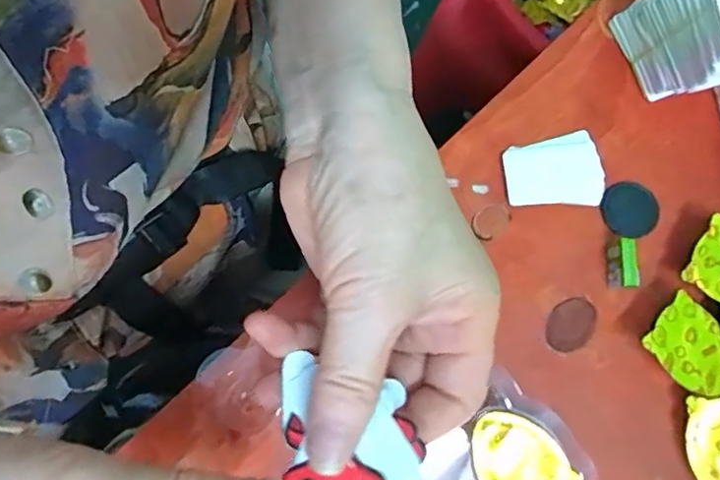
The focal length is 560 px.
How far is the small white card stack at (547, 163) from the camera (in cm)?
30.9
